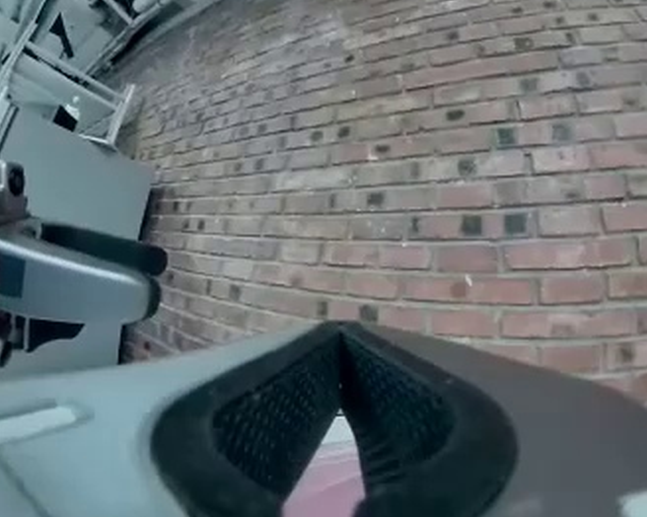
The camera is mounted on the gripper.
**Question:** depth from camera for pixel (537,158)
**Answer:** 46.5 cm

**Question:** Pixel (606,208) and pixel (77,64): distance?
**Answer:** 305.4 cm

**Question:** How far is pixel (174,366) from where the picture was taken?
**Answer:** 7.6 cm

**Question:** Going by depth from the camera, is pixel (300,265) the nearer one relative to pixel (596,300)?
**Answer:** Nope

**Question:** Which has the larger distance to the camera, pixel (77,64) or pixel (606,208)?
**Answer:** Pixel (77,64)

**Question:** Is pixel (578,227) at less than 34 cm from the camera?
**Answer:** Nope

